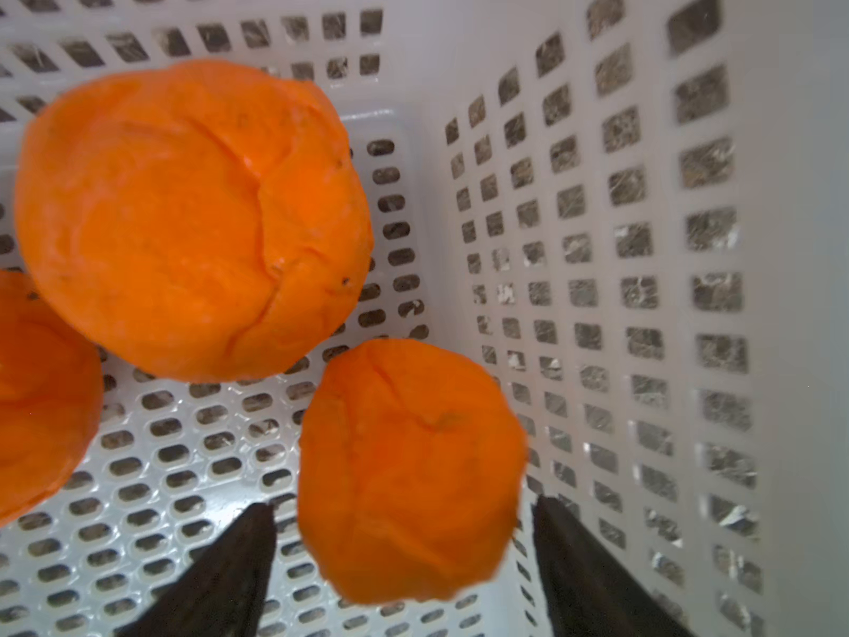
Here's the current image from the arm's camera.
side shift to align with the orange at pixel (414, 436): right by 0.002 metres
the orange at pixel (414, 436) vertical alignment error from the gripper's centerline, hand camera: up by 0.026 metres
